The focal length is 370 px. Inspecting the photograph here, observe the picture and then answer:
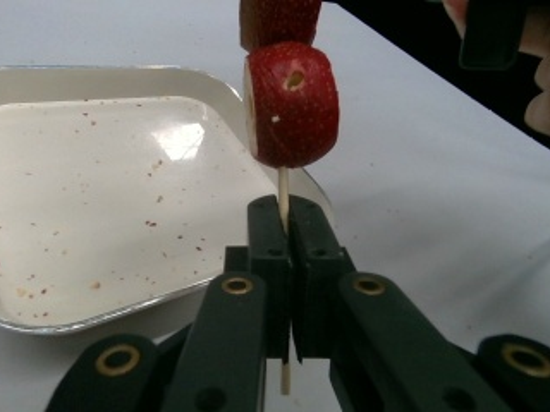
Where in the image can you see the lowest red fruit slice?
(291, 105)

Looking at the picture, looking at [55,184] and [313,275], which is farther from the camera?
[55,184]

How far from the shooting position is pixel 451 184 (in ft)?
0.918

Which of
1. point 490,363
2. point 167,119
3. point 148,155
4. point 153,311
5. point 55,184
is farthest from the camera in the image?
point 167,119

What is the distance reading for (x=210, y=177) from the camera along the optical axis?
193 millimetres

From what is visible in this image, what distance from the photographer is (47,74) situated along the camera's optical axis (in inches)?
7.39

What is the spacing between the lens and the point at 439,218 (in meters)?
0.243

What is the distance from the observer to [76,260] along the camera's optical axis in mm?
136

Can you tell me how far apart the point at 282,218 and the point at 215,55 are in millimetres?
253

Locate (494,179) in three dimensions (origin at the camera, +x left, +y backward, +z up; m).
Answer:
(-0.171, -0.307, 0.021)

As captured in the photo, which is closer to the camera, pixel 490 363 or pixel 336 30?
pixel 490 363

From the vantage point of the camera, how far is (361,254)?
196 mm

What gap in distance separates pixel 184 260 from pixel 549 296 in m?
0.206

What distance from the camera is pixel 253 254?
0.077 meters

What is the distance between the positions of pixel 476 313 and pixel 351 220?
76 mm

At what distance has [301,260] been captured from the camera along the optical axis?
79 millimetres

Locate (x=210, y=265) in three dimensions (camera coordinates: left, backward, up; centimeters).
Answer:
(2.7, -15.6, -2.5)

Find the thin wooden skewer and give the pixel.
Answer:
(284, 194)

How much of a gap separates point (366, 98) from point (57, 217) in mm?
279
